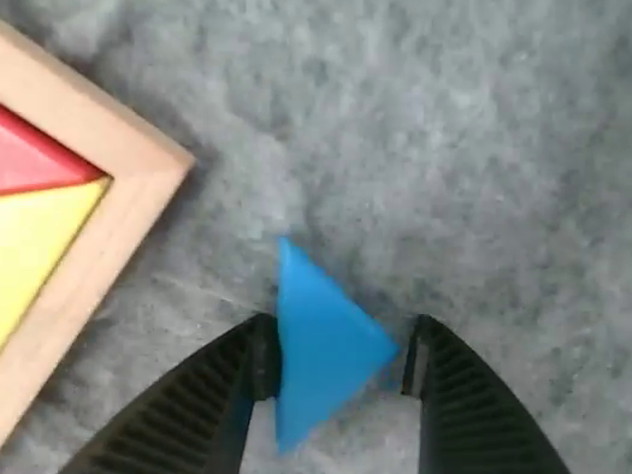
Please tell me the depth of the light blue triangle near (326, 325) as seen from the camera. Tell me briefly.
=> It's roughly 111 millimetres from the lens.
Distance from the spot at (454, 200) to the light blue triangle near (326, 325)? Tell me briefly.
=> Roughly 36 millimetres in a straight line.
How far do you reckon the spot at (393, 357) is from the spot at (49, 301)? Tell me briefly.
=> I'd say 68 millimetres.
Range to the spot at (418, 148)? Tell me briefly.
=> Looks like 107 millimetres.
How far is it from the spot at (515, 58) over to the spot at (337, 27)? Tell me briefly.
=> Approximately 34 millimetres.
